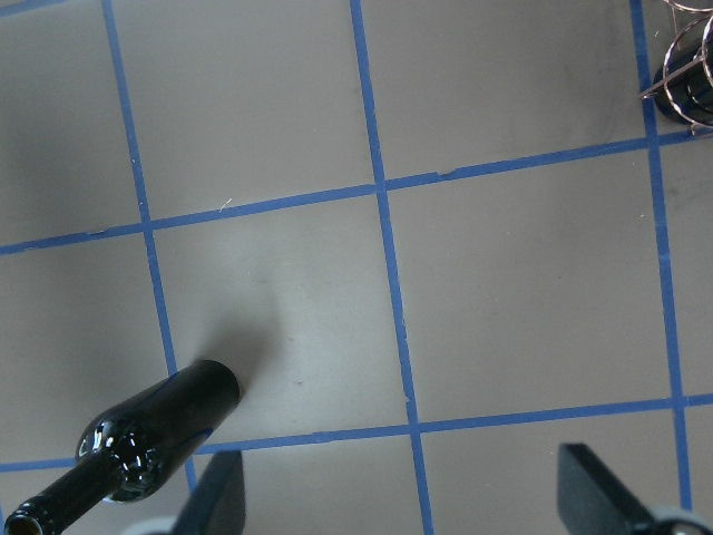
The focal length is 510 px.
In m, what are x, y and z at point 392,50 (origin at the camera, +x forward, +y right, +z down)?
(0.475, 0.027, -0.197)

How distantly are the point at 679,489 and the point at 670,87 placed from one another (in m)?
0.364

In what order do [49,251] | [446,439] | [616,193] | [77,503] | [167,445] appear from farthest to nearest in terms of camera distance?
[49,251] > [446,439] > [616,193] > [167,445] > [77,503]

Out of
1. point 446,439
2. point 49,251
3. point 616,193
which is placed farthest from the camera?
point 49,251

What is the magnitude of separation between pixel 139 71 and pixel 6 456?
44.6cm

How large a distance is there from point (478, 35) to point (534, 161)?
0.124 metres

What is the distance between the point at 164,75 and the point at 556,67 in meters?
0.371

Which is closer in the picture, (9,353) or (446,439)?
(446,439)

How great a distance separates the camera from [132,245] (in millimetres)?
526

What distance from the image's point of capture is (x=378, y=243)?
0.494 m

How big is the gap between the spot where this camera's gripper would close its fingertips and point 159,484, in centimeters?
28.6

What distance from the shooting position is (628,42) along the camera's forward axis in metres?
0.449

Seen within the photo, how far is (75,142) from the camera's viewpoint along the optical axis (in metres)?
0.523

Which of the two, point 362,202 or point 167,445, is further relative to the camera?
point 362,202

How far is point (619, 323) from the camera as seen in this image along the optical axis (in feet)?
1.554

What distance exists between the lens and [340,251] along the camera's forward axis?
1.639 ft

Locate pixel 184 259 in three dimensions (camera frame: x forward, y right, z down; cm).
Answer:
(52.0, -18.1, -0.5)

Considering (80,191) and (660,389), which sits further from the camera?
(80,191)

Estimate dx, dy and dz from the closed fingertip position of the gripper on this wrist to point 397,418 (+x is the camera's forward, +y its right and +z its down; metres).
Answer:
(0.349, 0.023, 0.093)

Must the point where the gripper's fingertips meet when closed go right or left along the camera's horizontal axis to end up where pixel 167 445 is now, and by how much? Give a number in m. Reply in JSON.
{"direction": "left", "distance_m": 0.156}

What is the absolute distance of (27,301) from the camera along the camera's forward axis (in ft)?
1.795

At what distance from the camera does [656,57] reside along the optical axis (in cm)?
44.8

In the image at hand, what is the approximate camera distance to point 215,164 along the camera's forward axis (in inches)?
19.94

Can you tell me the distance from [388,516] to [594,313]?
28.5 cm

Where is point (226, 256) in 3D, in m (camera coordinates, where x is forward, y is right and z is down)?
(0.514, -0.136, -0.007)

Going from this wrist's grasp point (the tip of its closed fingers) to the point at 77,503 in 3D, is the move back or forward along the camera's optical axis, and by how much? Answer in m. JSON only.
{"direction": "forward", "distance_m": 0.154}

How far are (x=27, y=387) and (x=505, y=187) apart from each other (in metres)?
0.543
